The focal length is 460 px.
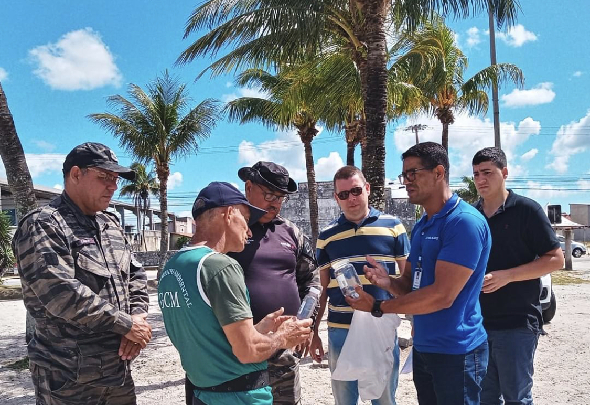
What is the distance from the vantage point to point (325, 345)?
7.51 meters

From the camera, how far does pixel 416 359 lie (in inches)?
108

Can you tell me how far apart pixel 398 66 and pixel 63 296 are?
38.7 ft

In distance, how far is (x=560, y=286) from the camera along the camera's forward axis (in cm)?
1490

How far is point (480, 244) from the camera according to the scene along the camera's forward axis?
8.06ft

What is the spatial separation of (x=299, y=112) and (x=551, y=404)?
13445mm

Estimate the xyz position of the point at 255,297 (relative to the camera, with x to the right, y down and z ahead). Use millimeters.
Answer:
(-262, 622, 3025)

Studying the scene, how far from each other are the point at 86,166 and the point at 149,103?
1749 centimetres

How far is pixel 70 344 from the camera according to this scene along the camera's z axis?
2.74 metres

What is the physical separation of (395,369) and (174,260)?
1997 mm

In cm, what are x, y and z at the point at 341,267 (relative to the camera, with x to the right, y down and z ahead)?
(30, 42, 300)

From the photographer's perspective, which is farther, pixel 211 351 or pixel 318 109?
pixel 318 109

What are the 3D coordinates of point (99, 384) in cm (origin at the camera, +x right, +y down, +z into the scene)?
(-119, 111, 281)

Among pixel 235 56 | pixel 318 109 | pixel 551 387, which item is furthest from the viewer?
pixel 318 109

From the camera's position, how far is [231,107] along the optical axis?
65.7 feet

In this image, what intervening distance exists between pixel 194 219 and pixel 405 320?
8238 millimetres

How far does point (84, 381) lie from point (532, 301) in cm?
300

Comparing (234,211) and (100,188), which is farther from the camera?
(100,188)

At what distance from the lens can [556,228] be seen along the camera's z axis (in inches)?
942

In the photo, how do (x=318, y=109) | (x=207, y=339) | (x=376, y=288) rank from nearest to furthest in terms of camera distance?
(x=207, y=339), (x=376, y=288), (x=318, y=109)

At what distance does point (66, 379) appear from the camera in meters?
2.72

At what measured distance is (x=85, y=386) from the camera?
2.78 meters

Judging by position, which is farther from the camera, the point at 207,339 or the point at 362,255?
the point at 362,255
